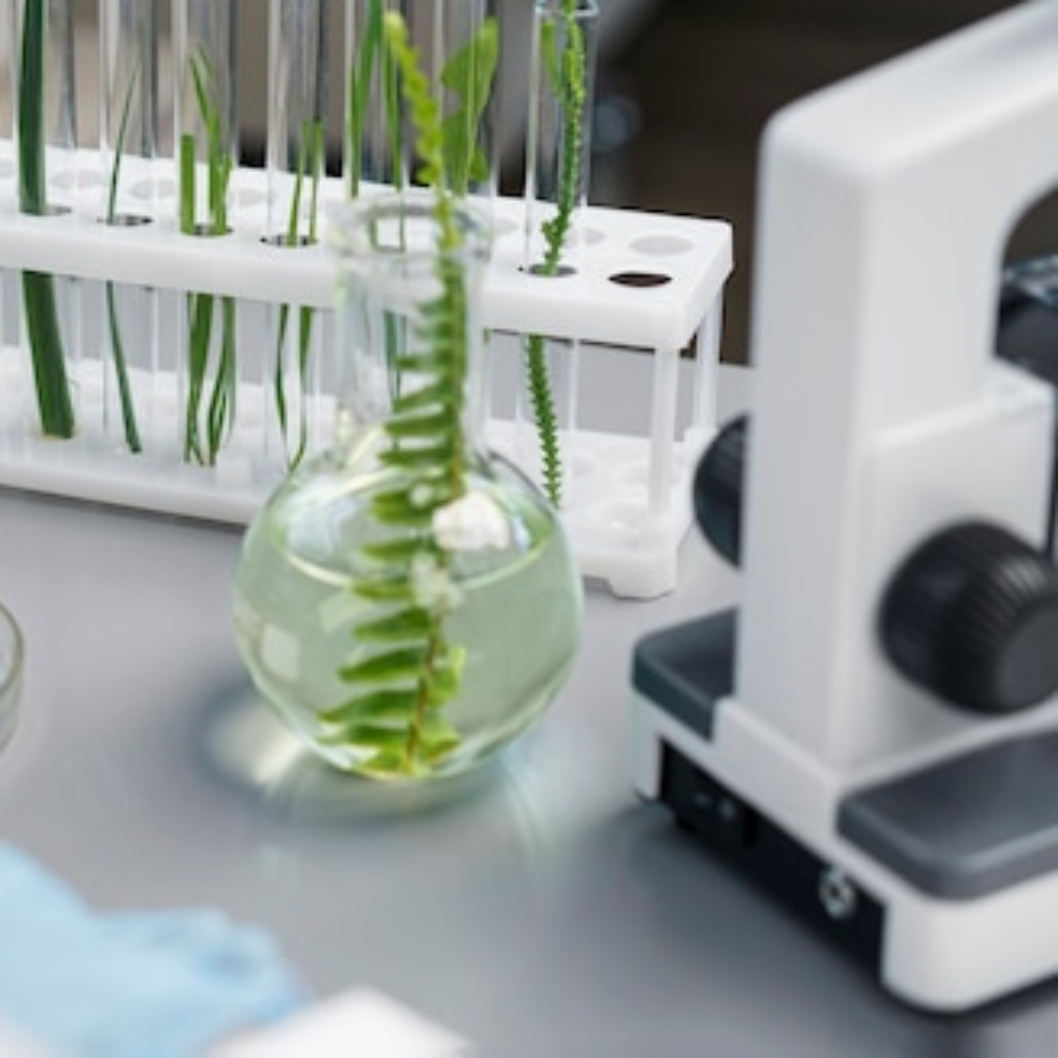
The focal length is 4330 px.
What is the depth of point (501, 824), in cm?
104.3
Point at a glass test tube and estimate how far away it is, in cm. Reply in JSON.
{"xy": [201, 130], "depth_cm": 115.3}
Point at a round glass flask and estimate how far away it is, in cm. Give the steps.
Location: (408, 527)
Opposite edges: (408, 191), (408, 778)
Span in the image = 778 - 191 = 587 px
True span ≈ 13.9 cm
Depth = focal length * true span / span in the image = 4330 * 13.9 / 587 = 102.5 cm
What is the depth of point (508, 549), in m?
1.022
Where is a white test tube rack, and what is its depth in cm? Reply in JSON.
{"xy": [91, 253], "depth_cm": 115.3}
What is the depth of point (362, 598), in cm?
101.7
